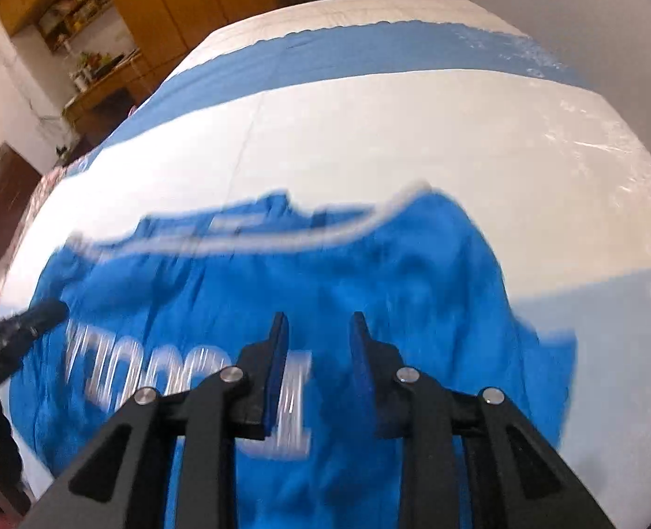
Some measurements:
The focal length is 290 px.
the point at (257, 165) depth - 31.1 cm
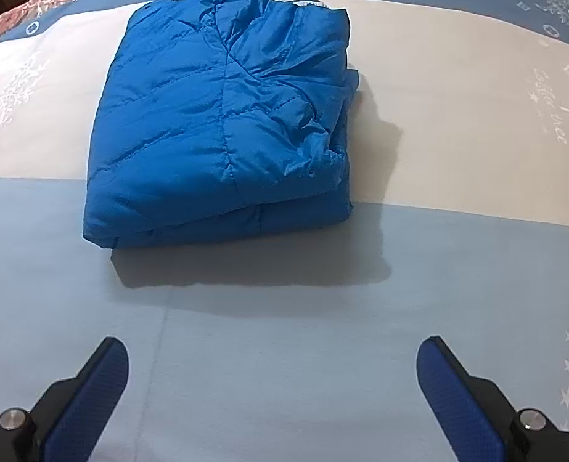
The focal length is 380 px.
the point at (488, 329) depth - 29.3 cm
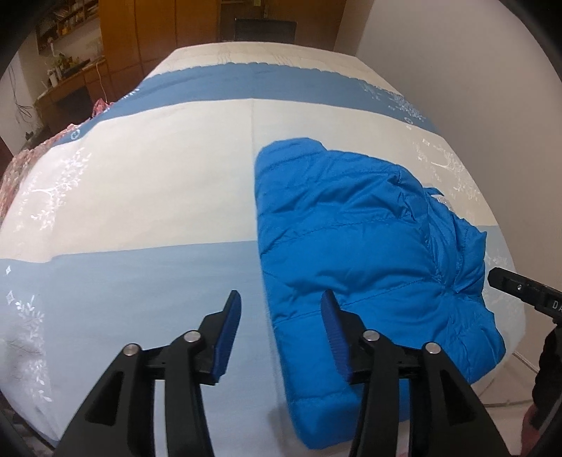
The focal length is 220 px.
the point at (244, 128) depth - 34.0 cm
